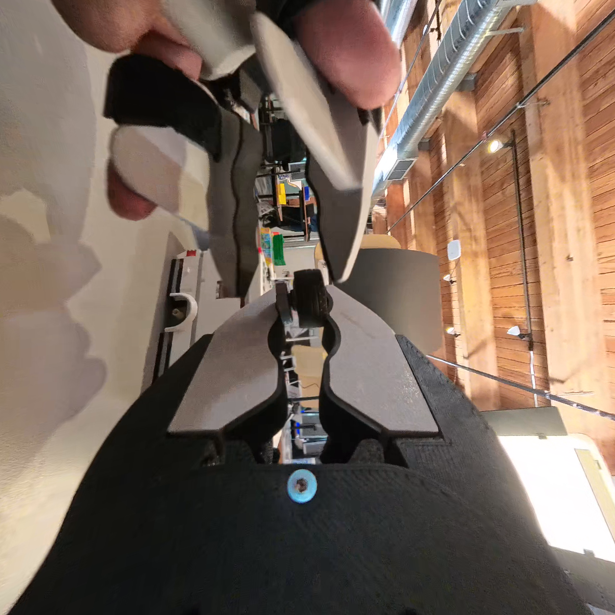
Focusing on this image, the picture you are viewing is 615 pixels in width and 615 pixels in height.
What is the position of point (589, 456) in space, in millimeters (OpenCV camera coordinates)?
(544, 288, 499)

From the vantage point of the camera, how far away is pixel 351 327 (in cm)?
9.8

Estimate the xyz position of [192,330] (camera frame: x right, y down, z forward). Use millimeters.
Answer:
(-85, 17, 190)

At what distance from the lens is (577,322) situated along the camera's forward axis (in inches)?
86.09

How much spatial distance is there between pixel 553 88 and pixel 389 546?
3524mm

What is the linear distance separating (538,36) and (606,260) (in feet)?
6.455

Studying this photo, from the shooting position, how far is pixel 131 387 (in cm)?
15.5

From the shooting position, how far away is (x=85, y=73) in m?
0.137

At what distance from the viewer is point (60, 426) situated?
10.9cm

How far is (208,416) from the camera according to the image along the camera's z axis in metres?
0.067

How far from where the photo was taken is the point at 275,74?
0.197ft

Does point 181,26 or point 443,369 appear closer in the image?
point 181,26

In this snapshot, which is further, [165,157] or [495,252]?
[495,252]

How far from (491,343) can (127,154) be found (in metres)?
4.254

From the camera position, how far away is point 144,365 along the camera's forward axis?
16.9cm

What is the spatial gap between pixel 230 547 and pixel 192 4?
146 mm

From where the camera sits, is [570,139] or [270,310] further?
[570,139]
